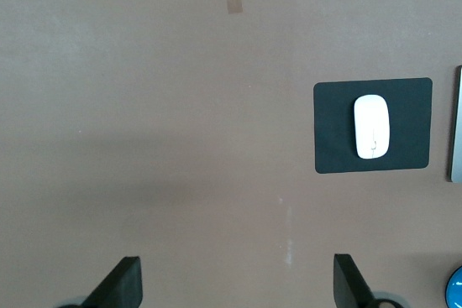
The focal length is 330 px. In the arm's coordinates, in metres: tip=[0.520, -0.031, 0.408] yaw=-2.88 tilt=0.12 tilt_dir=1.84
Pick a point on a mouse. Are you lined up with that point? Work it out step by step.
Mouse: at (371, 117)
Going straight down, the gripper lands at: (253, 125)
Offset right in the picture ≈ 0.202 m
Offset up in the picture ≈ 0.013 m
Picture right, in the arm's axes = (cos(yaw), sin(yaw)) = (cos(-2.88), sin(-2.88)) = (-0.966, -0.259)
Picture up, in the arm's axes = (-sin(yaw), cos(yaw)) = (0.259, -0.966)
Move = offset right · picture right + offset up · picture up = 0.202 · (-0.966, -0.259) + 0.013 · (0.259, -0.966) = (-0.192, -0.065) m
Goal = tip + move = (0.520, -0.031) + (-0.192, -0.065) = (0.328, -0.096) m
Length of the move = √((-0.192)² + (-0.065)²) = 0.203 m
Lined up (within 0.02 m)? 0.203 ≥ 0.02, so no
